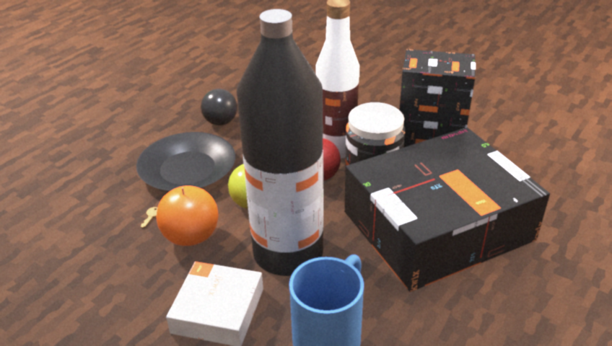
> Which is at a greater distance from the camera, the spot at <444, 236> or the ball at <219, 107>?
ball at <219, 107>
> depth from camera for the spot at <471, 223>
(Unit: centimetres) Digits only.
70.2
> How far into the scene is the box at <216, 303>, counting from the camera in centimetres? Digits only.
68.1
> Along the camera's depth axis, how much farther is the spot at <27, 277> than the bottle at <282, 149> in centimetres? Digits only.
12.1
> How far back from the lens is the spot at <346, 182> in centimetres? Digits only.
80.3
> Where along the depth axis is the spot at <211, 93>, counting from the camera in centimetres? Digits only.
97.8
> Quick check: how far is the bottle at <282, 149> from the box at <216, 303> in centimetres? Digits only.
18.7
> How distant is the ball at <219, 107> from the spot at <471, 223> in centimetres? Digits only.
44.6
